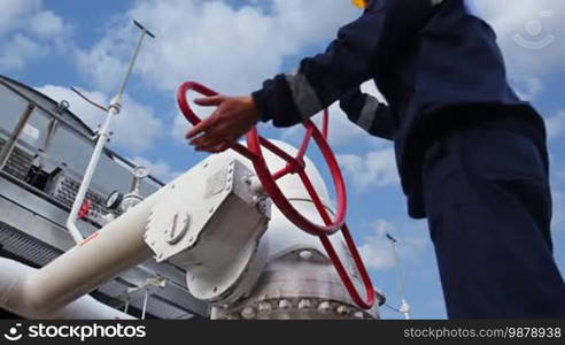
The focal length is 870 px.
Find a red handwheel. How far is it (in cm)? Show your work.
Location: (301, 171)
Opposite edges: (193, 82), (374, 296)
Span in the image = sqrt((374 - 193)^2 + (296 - 82)^2) = 280 px
Actual span ≈ 68.0 cm
Depth = focal length * actual span / span in the image = 870 * 68.0 / 280 = 211.3 cm
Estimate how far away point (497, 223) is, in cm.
174.8
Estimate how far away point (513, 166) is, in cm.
179.6
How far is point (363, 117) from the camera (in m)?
2.319
